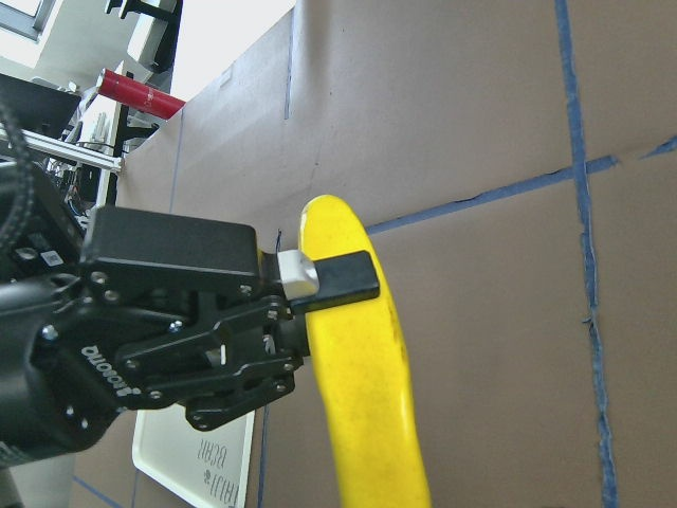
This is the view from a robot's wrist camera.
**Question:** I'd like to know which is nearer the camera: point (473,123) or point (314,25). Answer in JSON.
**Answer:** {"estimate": "point (473,123)"}

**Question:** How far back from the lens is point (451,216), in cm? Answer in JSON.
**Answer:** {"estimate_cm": 44.5}

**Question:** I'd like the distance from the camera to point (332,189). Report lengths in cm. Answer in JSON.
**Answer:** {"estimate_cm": 58.9}

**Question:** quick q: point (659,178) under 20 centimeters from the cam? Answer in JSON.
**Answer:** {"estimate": false}

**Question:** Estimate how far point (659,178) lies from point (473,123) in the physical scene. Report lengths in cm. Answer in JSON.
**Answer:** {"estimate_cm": 16.9}

